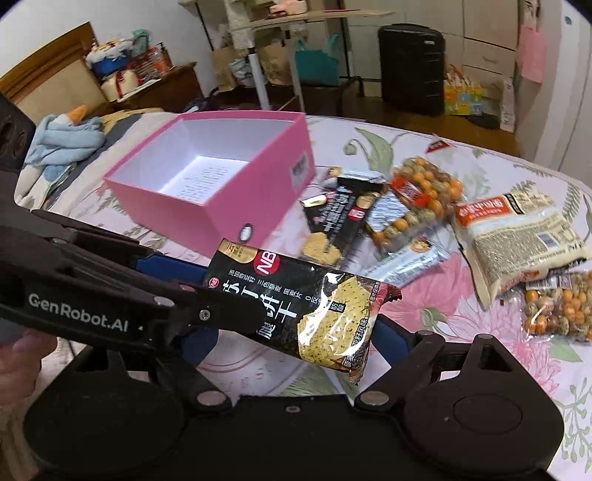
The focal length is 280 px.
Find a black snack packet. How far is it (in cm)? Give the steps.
Location: (321, 311)
Edges: (276, 349), (312, 264)
Span in pixels = √((312 - 276)² + (349 - 264)²) = 92 px
True span ≈ 5.1 cm
Depth = focal length × true span / span in pixels = 280 × 5.1 / 92 = 15.5 cm
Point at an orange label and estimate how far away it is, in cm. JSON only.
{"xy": [496, 206], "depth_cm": 26.7}
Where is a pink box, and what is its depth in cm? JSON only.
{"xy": [212, 176], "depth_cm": 48.3}
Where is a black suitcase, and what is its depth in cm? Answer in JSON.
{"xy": [411, 50], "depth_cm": 103.1}
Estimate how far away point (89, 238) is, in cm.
12.6
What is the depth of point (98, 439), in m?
0.034
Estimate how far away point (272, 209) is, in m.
0.354
